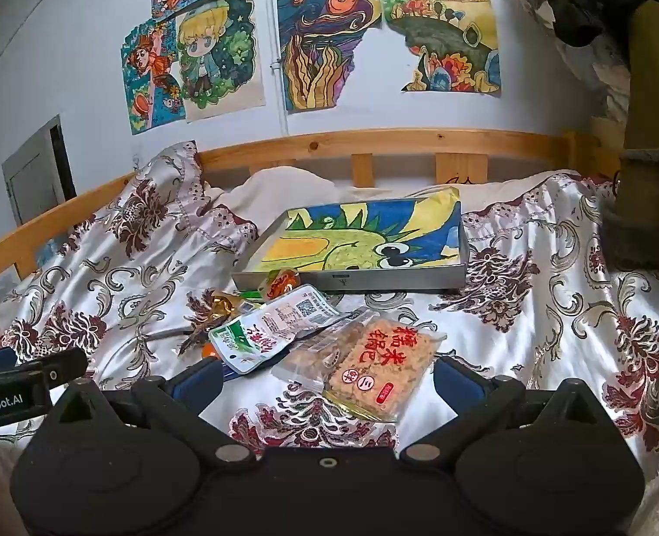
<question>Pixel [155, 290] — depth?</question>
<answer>That's 45.9 cm.</answer>
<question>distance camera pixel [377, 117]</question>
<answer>Looks like 70.4 cm.</answer>
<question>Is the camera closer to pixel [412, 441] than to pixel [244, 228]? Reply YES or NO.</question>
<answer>YES.</answer>
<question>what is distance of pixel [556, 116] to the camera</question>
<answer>57.2 cm.</answer>
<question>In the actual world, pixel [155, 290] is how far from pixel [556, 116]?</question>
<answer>Roughly 91.0 cm in a straight line.</answer>
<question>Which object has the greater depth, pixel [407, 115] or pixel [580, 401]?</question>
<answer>I'd go with pixel [407, 115].</answer>
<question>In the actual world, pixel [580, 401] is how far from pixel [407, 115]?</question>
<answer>Roughly 74.2 cm in a straight line.</answer>
